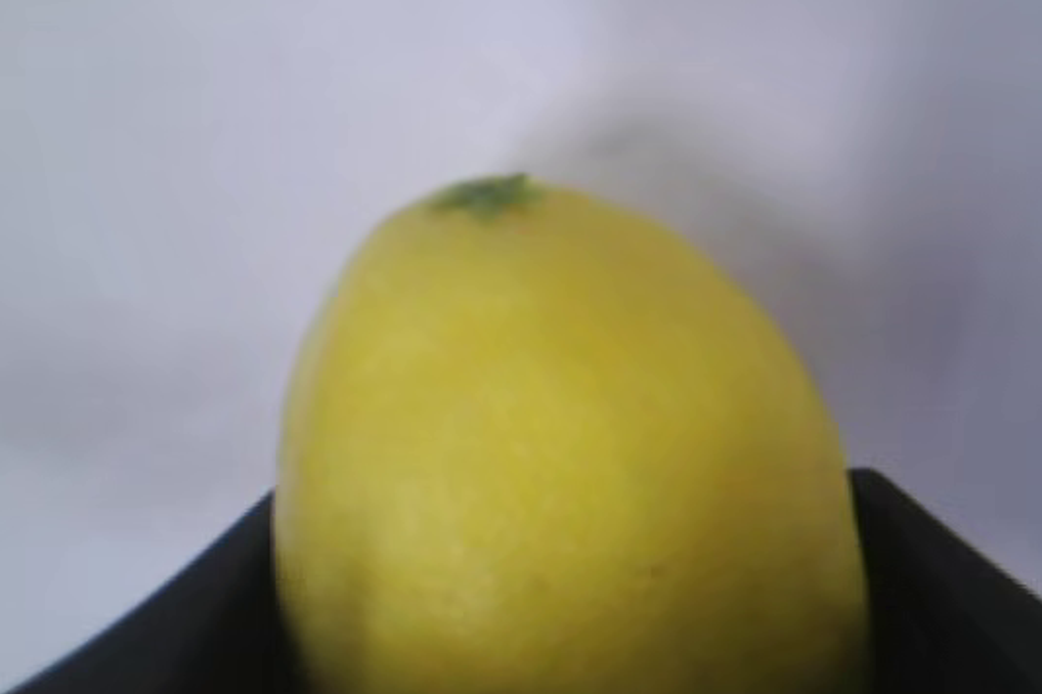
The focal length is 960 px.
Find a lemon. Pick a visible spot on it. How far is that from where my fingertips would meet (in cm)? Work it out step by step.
Where the fingertips would meet: pixel (583, 556), depth ~ 12.1 cm
Lemon: pixel (573, 591), depth ~ 8.1 cm
Forward = object depth - fingertip depth = 8.1 - 12.1 = -4.0 cm
Right of the fingertips ~ 0.0 cm
Down from the fingertips ~ -0.6 cm
Distance = sqrt(forward**2 + right**2 + down**2) = sqrt((-4.0)**2 + 0.0**2 + (-0.6)**2) = 4.0 cm
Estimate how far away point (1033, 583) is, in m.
0.15
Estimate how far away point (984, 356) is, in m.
0.14
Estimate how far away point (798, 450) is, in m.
0.09
